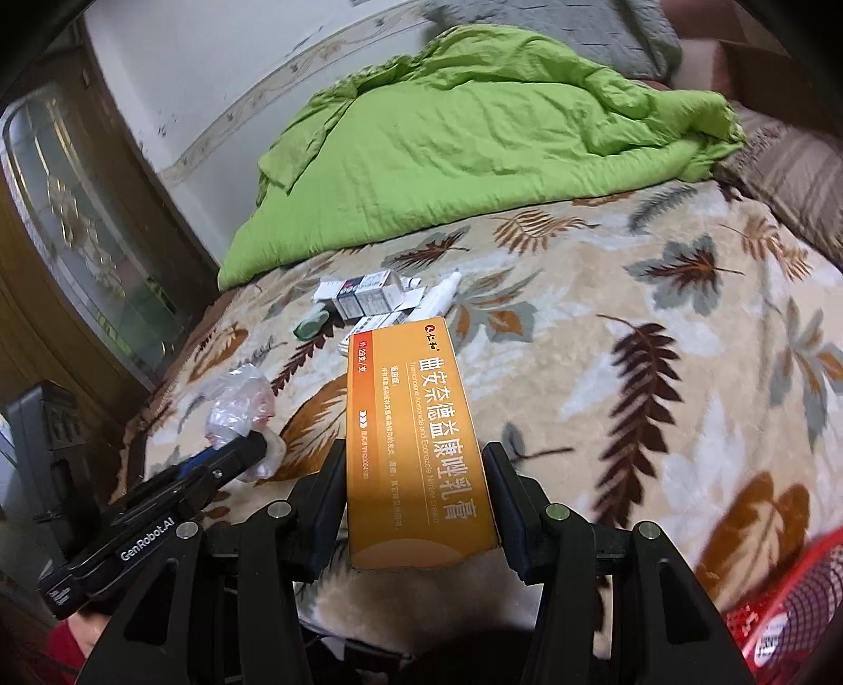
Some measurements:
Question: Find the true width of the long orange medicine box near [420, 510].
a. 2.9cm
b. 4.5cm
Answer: b

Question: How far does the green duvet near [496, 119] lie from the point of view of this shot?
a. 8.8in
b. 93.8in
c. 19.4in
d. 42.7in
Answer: c

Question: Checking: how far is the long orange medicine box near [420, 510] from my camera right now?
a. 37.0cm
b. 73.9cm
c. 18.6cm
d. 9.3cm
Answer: d

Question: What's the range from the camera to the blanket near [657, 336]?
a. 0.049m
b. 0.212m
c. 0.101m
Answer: b

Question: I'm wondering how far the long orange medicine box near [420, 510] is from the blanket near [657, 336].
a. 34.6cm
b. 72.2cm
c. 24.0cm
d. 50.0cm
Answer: c

